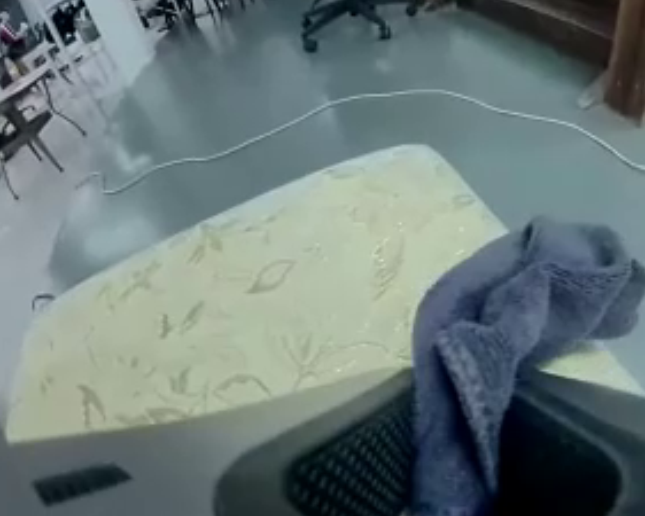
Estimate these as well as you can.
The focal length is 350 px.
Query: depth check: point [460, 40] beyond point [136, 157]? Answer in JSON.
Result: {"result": false}
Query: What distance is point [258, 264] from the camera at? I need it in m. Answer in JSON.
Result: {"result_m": 0.193}
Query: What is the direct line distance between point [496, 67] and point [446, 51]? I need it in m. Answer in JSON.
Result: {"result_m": 0.266}
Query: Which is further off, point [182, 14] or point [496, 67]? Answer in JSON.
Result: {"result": "point [182, 14]"}
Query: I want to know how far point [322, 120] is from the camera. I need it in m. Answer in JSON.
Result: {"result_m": 1.107}
